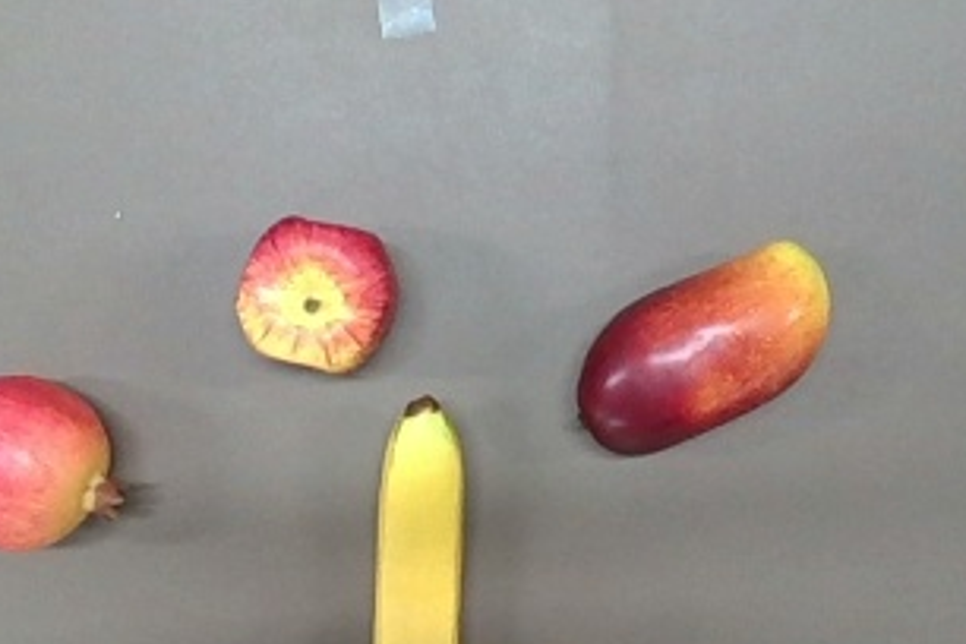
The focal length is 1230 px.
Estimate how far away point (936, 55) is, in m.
0.54
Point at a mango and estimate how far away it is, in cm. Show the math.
Pixel: (702, 348)
Edge pixels: (580, 413), (828, 288)
Apparent size = √((828 − 580)² + (413 − 288)²) = 278 px
Physical size ≈ 11.7 cm
Depth = focal length × physical size ÷ apparent size = 1230 × 11.7 ÷ 278 = 51.8 cm
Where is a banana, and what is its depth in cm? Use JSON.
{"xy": [421, 614], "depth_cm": 54.3}
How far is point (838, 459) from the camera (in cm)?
56.8
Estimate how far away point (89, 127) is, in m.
0.56
